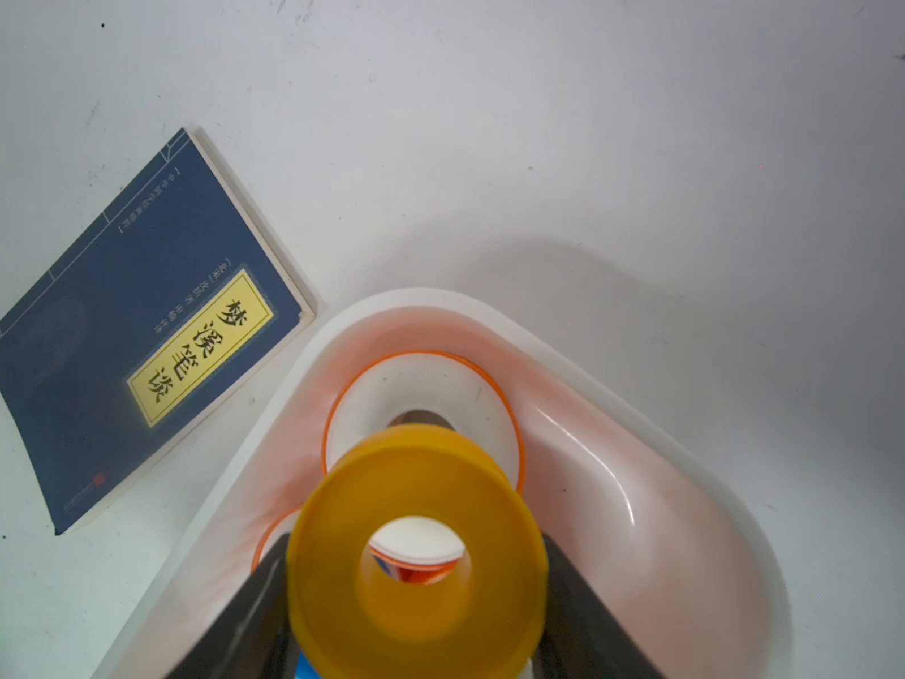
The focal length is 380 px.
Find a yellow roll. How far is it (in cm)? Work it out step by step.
Pixel: (371, 626)
Edge pixels: (288, 551), (544, 551)
Apparent size = 544 - 288 = 256 px
Real size: about 5.5 cm
Depth = focal length * real size / apparent size = 380 * 5.5 / 256 = 8.2 cm
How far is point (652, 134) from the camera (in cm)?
17.3
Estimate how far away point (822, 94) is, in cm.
16.1
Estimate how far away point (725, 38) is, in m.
0.169
